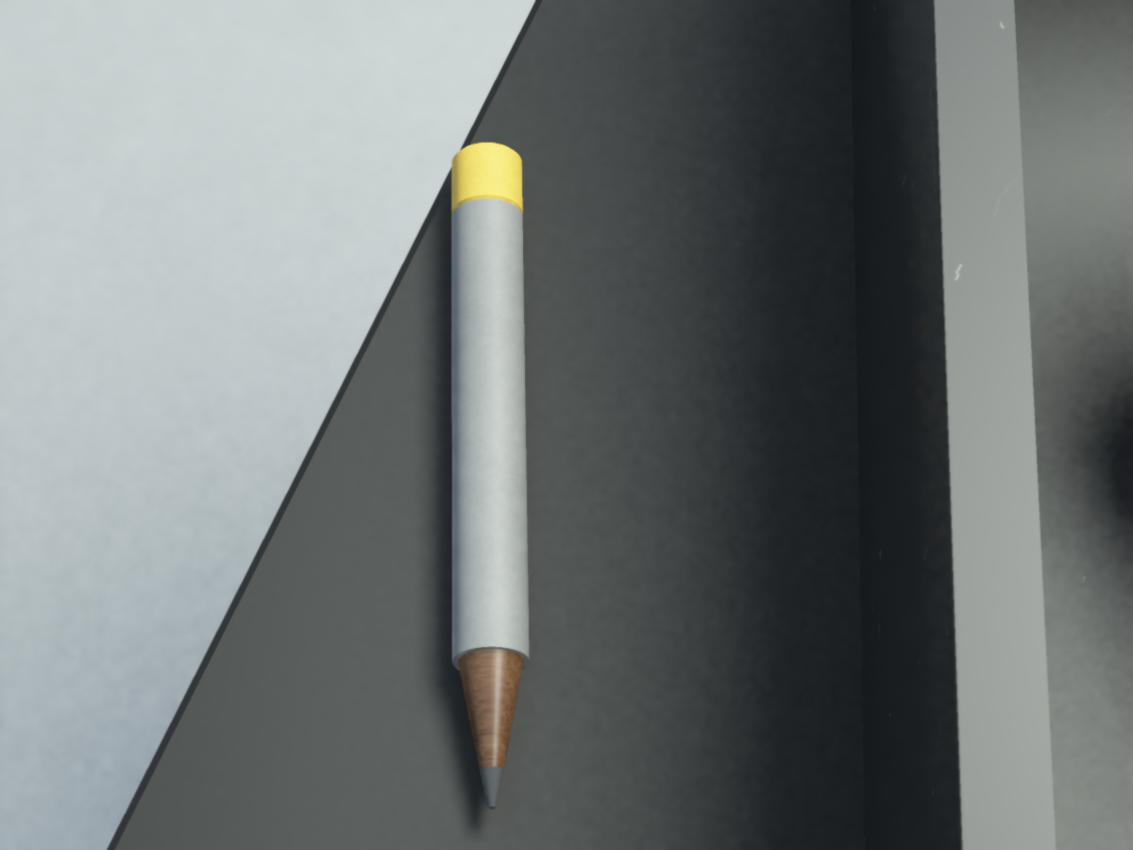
Input: What's the range from the camera to the spot at (1082,18)?
A: 24.9 inches B: 6.5 inches C: 15.9 inches D: 10.2 inches
Output: A
Input: What's the distance to the spot at (969,423) from the camera position?
A: 6.1 inches B: 30.4 inches C: 17.8 inches D: 10.4 inches
Output: C
Input: how far away is the marker @ (489,448) from the camera in this shot
A: 131.3 inches B: 40.2 inches C: 22.2 inches D: 72.7 inches
Output: C
Input: camera to the spot at (6,535) distance pls
A: 32.6 inches B: 53.7 inches
Output: B
Input: How much more distant from the viewpoint is the spot at (1098,392) than the spot at (956,485)?
A: 3.2 inches B: 5.6 inches
Output: B
